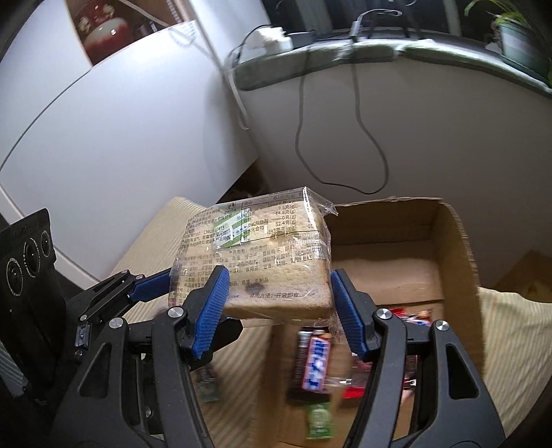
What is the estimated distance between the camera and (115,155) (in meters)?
0.354

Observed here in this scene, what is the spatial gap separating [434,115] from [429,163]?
0.117 m

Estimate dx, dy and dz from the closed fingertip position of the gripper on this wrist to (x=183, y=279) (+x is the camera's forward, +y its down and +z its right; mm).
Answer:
(5, 7, -67)

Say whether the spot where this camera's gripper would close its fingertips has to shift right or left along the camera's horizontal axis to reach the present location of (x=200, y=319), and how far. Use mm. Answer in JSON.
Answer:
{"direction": "left", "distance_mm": 31}

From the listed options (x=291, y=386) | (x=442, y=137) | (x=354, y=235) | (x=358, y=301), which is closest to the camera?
(x=358, y=301)

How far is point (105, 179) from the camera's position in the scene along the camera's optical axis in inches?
13.64

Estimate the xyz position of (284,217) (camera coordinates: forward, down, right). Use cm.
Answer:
(13.3, 0.0, 0.4)

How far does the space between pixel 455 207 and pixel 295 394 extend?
1.733 feet

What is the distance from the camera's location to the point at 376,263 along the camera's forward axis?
0.217 metres

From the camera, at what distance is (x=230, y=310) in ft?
0.375

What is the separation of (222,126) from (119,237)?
0.414 m

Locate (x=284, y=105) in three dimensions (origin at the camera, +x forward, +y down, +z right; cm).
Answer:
(47.6, -27.9, 1.7)

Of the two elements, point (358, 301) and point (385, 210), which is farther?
point (385, 210)

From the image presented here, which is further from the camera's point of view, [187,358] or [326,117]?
[326,117]

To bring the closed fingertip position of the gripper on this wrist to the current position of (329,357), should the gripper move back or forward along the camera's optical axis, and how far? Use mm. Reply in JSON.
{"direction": "forward", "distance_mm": 32}

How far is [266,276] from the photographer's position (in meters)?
0.116

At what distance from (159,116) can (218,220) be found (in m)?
0.431

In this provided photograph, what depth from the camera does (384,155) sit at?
1.421 ft

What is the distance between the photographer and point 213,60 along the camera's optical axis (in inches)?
17.93

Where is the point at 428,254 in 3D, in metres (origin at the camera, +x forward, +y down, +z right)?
(0.196, 0.041, 0.172)

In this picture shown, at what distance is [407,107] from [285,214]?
370 mm

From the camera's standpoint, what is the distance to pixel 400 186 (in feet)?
1.535

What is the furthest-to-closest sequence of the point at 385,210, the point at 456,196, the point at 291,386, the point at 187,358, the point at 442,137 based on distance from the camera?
the point at 456,196 → the point at 442,137 → the point at 385,210 → the point at 291,386 → the point at 187,358

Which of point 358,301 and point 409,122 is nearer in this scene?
point 358,301

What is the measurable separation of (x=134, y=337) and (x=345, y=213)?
21.0 centimetres

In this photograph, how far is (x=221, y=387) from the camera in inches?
7.06

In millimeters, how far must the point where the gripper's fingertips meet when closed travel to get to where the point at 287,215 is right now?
39
